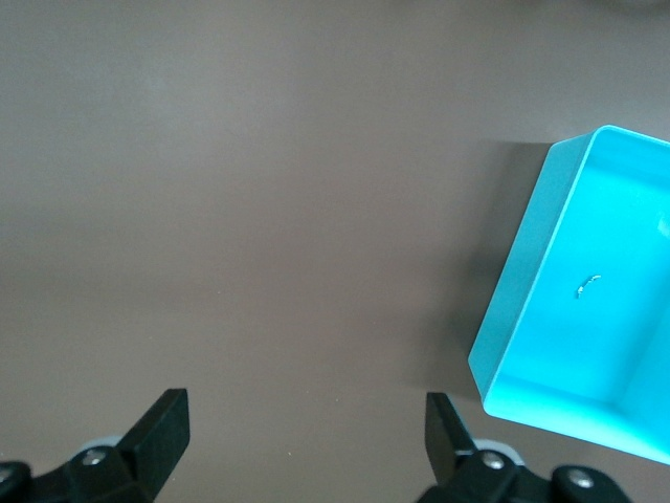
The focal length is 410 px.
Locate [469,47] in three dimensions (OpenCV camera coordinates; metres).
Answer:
(0.153, -0.238, 0.465)

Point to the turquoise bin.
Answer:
(522, 314)

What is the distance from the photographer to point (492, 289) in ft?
1.720

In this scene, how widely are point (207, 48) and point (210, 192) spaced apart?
0.548 feet

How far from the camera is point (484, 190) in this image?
49.8 cm

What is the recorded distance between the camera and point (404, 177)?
0.497 m

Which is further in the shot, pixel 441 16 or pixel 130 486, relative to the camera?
pixel 441 16

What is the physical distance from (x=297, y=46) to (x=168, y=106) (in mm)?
171

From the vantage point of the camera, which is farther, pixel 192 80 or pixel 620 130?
pixel 192 80

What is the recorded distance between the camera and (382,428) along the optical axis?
568mm

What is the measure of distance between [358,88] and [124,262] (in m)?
0.371

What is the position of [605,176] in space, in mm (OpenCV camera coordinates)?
(327, -93, 489)

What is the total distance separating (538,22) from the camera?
458 mm

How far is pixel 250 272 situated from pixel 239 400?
0.611 feet

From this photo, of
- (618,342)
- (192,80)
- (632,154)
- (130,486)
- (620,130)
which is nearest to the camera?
(130,486)

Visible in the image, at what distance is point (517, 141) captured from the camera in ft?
1.594

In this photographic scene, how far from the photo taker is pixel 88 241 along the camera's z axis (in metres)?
0.522

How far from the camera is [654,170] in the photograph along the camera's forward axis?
1.506 feet
